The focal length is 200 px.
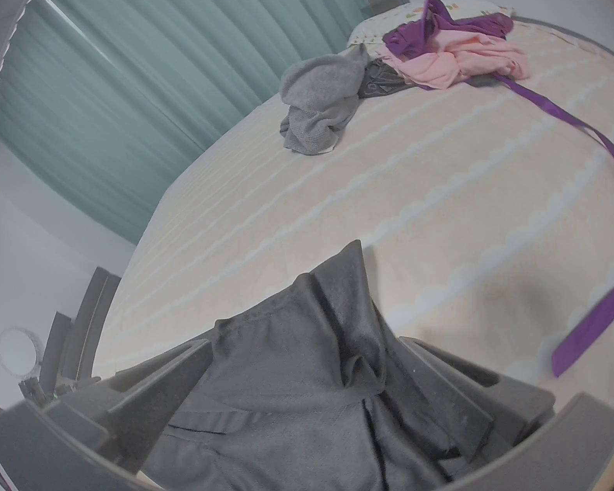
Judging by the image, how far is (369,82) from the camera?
0.33m

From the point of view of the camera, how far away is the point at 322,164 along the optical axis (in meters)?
0.29

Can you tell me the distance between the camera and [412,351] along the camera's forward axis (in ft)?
0.24

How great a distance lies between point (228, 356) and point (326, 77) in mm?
446

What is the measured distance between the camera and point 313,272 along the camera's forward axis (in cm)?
18.3

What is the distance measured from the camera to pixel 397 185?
0.20 meters

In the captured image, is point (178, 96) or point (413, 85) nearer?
point (413, 85)

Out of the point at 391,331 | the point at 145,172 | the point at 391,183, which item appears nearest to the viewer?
the point at 391,331

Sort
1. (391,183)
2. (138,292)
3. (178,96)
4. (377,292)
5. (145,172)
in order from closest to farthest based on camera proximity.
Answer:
(377,292)
(391,183)
(138,292)
(178,96)
(145,172)

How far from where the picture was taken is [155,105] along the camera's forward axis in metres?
1.06

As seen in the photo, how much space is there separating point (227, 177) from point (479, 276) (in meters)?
0.57

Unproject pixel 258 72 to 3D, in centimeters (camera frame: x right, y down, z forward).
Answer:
(-31.5, -116.8, 106.4)

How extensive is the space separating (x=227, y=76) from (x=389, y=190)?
4.951 ft

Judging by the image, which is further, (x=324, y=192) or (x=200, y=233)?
(x=200, y=233)

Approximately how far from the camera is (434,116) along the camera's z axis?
0.22 metres

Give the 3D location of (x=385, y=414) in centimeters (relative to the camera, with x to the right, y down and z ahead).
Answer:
(5.0, 10.4, 9.8)

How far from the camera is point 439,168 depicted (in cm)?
17.9

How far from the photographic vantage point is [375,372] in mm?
117

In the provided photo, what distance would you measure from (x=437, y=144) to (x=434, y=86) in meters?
0.16

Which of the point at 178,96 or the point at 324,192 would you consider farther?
the point at 178,96

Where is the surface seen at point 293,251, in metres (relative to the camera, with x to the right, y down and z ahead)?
(-0.016, 0.007, 0.229)

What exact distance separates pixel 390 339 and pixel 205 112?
1689 millimetres

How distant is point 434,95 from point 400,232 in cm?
26.4
